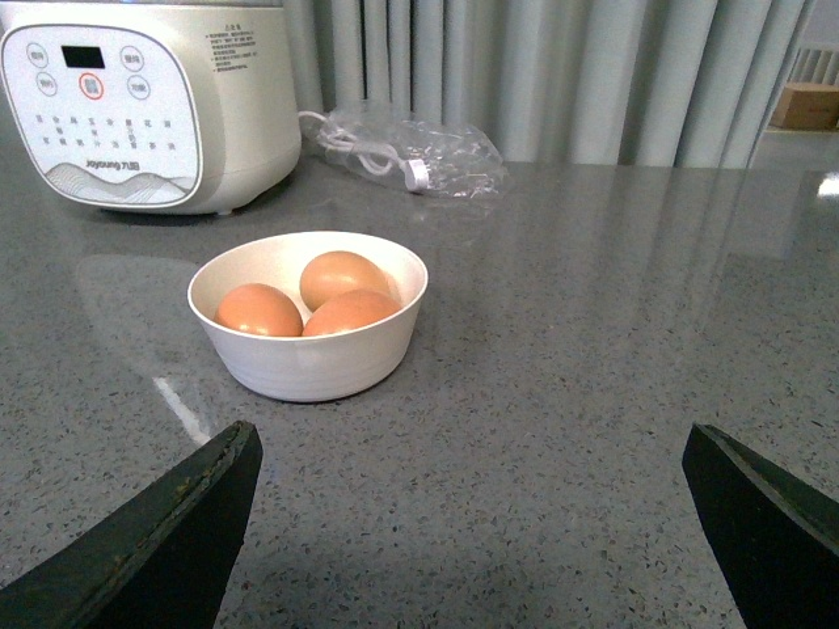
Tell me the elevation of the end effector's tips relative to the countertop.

96 mm

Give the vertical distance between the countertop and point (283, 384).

17 mm

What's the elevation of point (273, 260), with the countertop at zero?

38 mm

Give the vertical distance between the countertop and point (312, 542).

0 mm

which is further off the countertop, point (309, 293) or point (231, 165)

Point (231, 165)

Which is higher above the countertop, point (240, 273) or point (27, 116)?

Point (27, 116)

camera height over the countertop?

168 mm

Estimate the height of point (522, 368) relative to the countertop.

0 mm

